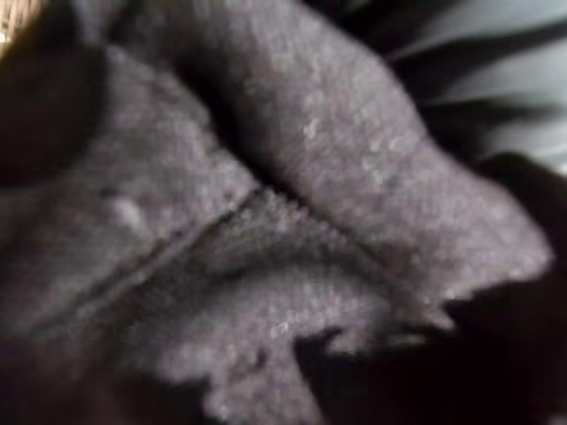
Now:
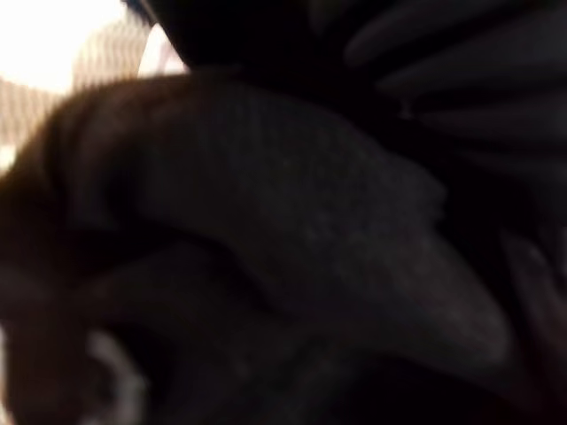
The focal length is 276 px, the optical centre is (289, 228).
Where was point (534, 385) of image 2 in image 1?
out of view
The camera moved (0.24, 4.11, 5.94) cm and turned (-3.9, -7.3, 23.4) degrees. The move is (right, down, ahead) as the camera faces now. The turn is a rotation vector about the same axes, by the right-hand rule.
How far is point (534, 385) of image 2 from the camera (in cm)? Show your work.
Same point in image 1: out of view, so can't triangulate
Depth by eye: about 6.0 cm
